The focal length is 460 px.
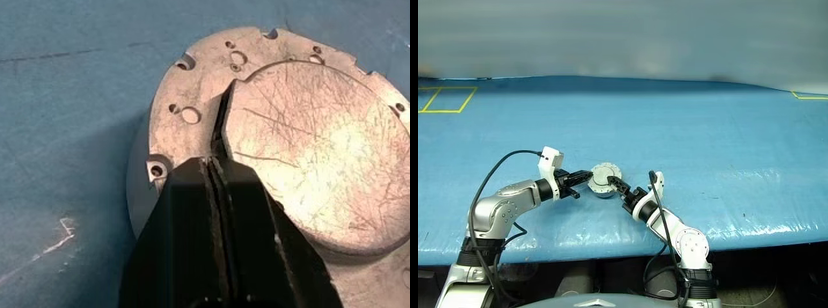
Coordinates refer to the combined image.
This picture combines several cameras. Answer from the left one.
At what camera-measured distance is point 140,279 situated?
0.224ft

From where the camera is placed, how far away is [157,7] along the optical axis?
18.5 centimetres

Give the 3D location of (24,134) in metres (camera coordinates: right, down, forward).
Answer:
(-0.053, -0.006, 0.131)

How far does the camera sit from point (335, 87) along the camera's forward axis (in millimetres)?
126

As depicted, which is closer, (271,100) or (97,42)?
(271,100)

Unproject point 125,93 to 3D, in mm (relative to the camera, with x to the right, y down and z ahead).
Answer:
(-27, -21, 156)

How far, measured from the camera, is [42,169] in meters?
0.129

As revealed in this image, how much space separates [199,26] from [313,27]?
0.069 meters

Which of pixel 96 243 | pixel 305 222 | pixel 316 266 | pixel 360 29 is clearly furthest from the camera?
pixel 360 29

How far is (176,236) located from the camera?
71mm

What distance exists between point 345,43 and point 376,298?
0.157 metres

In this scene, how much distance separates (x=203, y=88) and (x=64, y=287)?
2.45 inches

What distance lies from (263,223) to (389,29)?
228 millimetres

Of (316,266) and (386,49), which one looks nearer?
(316,266)

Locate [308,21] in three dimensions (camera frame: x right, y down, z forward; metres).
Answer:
(0.052, -0.067, 0.230)

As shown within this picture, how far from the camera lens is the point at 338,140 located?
0.390 ft

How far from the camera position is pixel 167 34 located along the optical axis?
18.0 centimetres

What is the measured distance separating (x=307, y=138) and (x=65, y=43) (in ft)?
0.296

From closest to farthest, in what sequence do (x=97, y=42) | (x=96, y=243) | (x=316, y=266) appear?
(x=316, y=266), (x=96, y=243), (x=97, y=42)

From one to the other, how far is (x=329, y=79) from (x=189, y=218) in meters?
0.070

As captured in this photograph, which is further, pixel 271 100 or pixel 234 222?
pixel 271 100

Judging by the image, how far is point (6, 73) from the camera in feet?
0.451

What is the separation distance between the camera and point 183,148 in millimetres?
107
